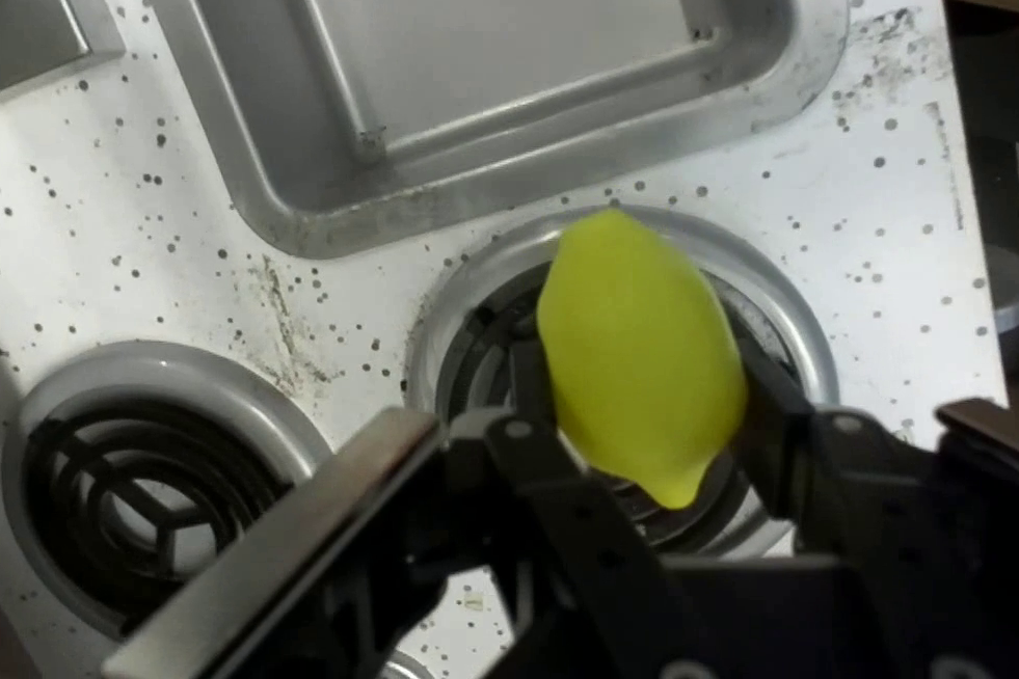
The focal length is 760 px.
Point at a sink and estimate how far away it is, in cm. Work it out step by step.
Location: (474, 196)
Edge pixels: (190, 95), (816, 95)
Apparent span = 816 - 190 = 626 px
True span ~ 18.5 cm
Distance from the camera = focal length * true span / apparent span = 760 * 18.5 / 626 = 22.5 cm
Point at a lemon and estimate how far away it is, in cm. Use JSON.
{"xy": [637, 335], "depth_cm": 13.8}
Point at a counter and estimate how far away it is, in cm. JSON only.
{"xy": [901, 274], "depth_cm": 22.7}
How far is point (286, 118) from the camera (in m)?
0.253
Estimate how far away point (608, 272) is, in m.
0.142
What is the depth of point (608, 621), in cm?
7.5
